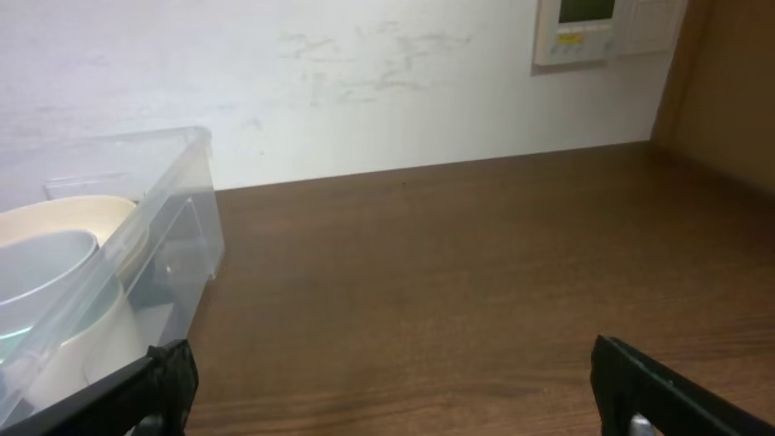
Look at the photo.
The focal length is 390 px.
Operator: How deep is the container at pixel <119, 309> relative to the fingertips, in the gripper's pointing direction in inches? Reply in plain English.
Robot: In the gripper's forward direction, the gap from the tips to the container at pixel <119, 309> measures 4.0 inches.
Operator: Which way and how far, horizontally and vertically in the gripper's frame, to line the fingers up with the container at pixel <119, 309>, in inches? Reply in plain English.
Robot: The sideways and vertical offset from the gripper's axis to the container at pixel <119, 309> is 5.8 inches left and 2.6 inches down.
